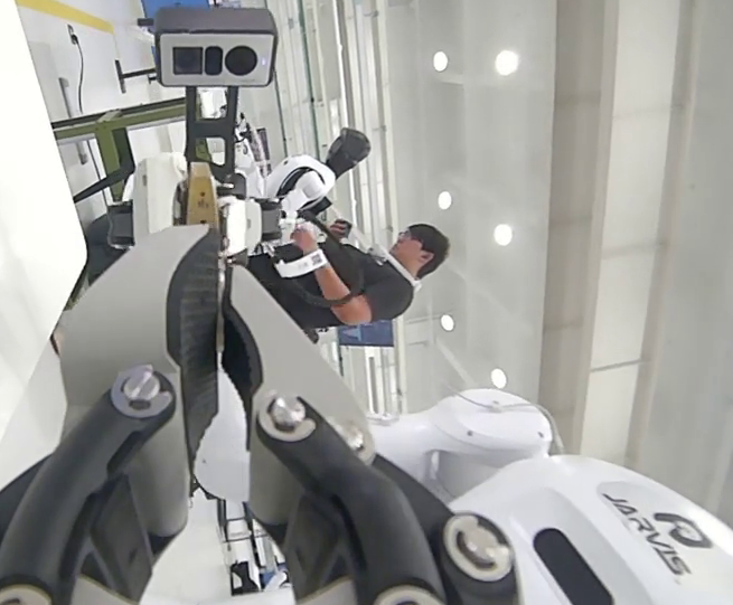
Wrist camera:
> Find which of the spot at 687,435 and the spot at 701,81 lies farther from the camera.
spot at 687,435
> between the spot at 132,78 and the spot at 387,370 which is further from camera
spot at 387,370
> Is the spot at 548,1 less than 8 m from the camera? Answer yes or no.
yes
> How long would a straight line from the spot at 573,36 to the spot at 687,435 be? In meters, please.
2.81
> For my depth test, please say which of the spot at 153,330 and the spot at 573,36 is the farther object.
spot at 573,36
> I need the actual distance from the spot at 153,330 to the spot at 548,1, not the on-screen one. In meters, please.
4.69
